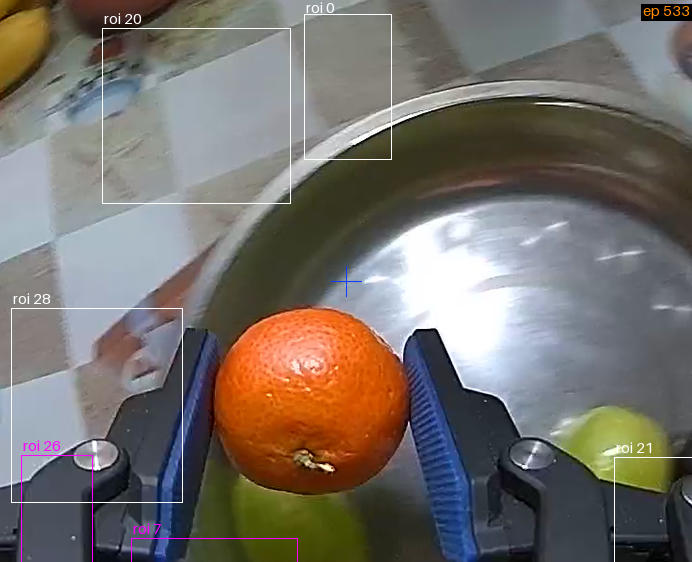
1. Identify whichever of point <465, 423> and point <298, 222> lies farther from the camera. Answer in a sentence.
It's point <298, 222>.
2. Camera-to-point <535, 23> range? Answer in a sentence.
Its depth is about 23.1cm.
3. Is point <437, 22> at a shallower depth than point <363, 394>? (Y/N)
N
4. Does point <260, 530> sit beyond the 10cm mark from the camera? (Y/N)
Y
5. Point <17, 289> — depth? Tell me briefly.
Close to 24.7cm.
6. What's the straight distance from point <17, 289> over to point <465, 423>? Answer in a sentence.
They're about 23.3cm apart.
